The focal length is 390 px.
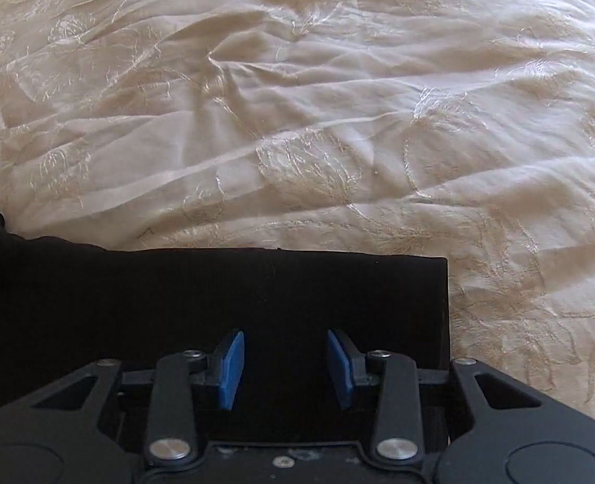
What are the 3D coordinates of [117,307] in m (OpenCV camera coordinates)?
(-0.080, 0.029, 0.158)

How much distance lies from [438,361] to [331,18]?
240 millimetres

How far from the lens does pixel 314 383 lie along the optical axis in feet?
0.457

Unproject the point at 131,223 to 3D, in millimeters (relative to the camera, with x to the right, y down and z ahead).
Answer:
(-91, -10, 199)

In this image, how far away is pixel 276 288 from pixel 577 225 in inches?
6.45

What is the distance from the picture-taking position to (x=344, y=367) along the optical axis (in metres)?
0.100

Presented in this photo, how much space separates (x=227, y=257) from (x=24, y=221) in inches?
6.28

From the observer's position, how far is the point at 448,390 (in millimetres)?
83

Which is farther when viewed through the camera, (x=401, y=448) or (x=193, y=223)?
(x=193, y=223)

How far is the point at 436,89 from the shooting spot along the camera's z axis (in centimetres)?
21.5

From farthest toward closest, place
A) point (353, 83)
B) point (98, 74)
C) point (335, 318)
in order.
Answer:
1. point (98, 74)
2. point (353, 83)
3. point (335, 318)

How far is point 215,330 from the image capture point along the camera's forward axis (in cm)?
14.9

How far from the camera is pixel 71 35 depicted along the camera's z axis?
10.73 inches

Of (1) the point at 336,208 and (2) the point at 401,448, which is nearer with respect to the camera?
(2) the point at 401,448

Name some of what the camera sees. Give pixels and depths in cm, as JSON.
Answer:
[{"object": "black pants", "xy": [182, 312], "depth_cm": 15.4}, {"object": "bed", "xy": [327, 84], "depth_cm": 22.5}, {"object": "cream embroidered bedspread", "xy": [327, 109], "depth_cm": 21.7}]

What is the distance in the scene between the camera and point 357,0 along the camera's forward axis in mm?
256

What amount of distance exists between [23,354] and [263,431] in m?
0.130

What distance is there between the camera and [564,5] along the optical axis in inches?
9.72
